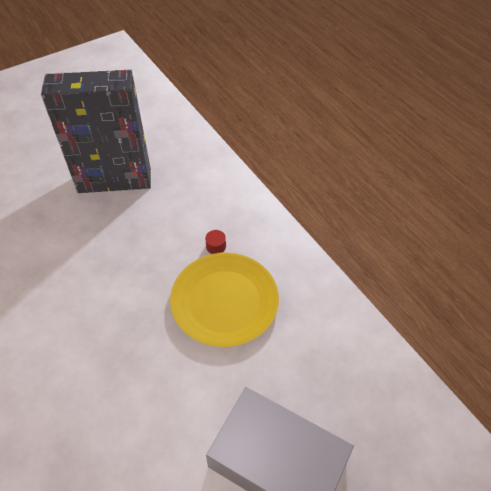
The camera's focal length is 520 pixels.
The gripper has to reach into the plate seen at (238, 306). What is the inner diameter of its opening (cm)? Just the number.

13.2

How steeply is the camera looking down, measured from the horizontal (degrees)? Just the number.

54

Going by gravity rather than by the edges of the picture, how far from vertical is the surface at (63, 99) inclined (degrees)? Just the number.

0

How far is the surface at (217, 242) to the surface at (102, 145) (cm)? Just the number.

20.3

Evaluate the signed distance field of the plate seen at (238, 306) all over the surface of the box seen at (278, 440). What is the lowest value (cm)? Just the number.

6.4

